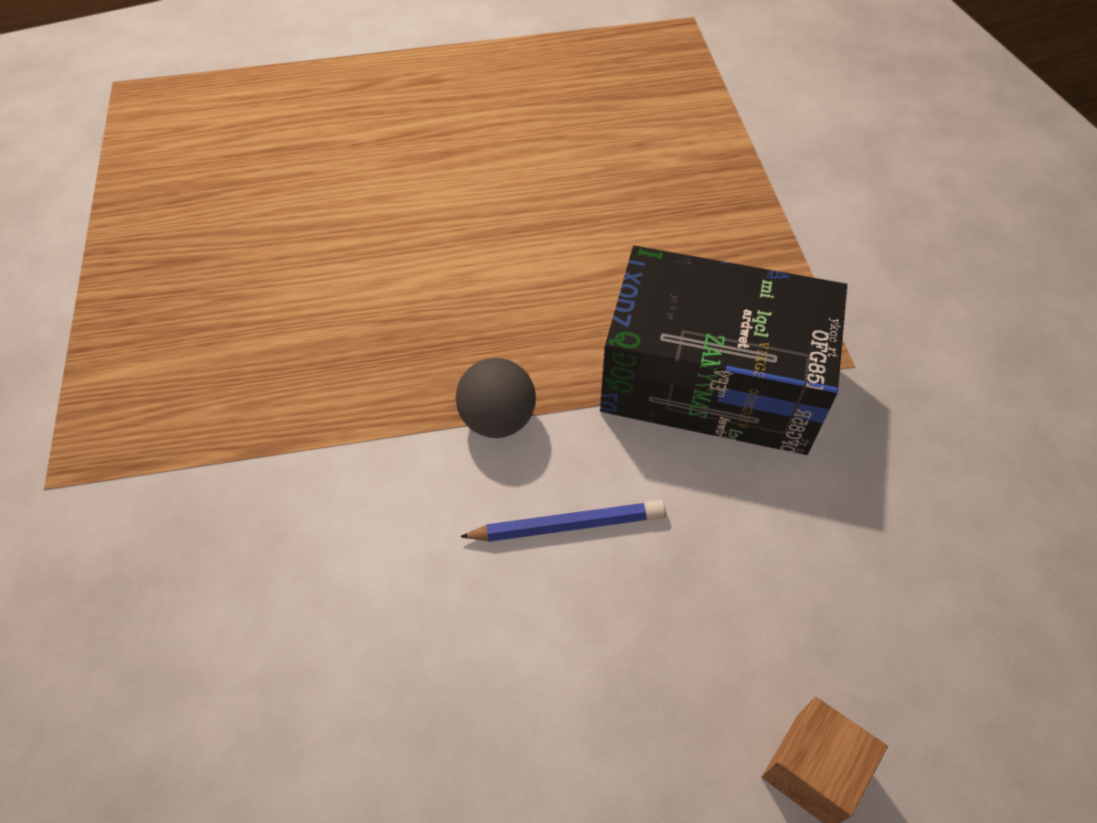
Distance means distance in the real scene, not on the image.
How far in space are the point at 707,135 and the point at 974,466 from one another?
292 millimetres

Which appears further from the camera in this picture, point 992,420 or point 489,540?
point 992,420

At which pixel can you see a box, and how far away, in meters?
(724,349), 0.423 meters

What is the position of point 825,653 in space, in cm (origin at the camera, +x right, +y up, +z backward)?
(13.0, -11.4, -40.2)

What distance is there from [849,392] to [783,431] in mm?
63

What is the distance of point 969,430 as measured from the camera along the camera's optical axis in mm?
468

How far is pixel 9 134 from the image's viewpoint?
0.611 m

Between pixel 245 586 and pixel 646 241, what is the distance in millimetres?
314

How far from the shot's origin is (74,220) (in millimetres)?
563

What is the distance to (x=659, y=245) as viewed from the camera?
0.545 metres

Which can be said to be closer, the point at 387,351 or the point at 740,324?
the point at 740,324

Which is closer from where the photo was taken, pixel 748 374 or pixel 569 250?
pixel 748 374

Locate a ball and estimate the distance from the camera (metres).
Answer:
(495, 398), 0.435 metres

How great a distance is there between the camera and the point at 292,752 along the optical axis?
38.0 cm

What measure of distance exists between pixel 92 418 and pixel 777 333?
0.375 metres

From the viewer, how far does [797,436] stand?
44.7 cm

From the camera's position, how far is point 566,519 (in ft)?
1.413

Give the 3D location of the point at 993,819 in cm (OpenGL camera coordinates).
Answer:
(18.8, -17.3, -36.2)

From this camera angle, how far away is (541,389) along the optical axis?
0.485 meters
